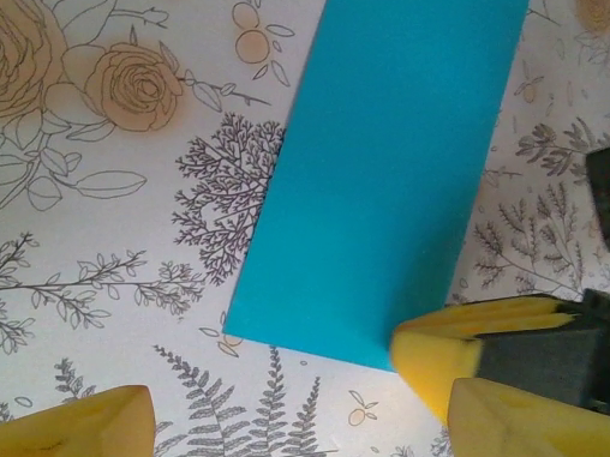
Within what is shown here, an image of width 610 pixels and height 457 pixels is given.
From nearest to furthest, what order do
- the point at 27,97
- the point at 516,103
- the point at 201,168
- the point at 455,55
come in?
the point at 27,97 → the point at 201,168 → the point at 455,55 → the point at 516,103

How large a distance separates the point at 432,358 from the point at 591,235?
177mm

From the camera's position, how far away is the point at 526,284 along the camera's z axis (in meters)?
0.255

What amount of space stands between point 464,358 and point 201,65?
5.08 inches

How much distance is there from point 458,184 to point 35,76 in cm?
17.2

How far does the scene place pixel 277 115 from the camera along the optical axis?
0.169 metres

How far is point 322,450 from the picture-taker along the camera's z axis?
0.642 ft

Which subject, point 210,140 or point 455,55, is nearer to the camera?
point 210,140

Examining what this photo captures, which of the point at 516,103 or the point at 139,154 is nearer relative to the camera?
the point at 139,154

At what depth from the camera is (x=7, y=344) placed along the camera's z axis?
132 mm

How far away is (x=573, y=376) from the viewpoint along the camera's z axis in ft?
0.483

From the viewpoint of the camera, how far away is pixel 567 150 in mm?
260

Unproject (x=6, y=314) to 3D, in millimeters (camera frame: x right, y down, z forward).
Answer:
(-86, 25, 131)

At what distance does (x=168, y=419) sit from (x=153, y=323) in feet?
0.117

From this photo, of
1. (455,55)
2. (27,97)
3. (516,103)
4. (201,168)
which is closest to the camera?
(27,97)

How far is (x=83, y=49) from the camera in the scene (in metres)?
0.134

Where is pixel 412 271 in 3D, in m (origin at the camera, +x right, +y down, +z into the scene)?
(0.047, 0.019, 0.206)

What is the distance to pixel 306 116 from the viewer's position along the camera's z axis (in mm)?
174

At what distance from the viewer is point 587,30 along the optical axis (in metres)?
0.257

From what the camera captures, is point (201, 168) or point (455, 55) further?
point (455, 55)

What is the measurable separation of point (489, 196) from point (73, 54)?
18.8 centimetres

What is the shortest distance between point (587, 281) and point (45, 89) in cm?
29.9

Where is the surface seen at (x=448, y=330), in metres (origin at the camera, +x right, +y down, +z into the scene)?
(0.052, 0.037, 0.170)
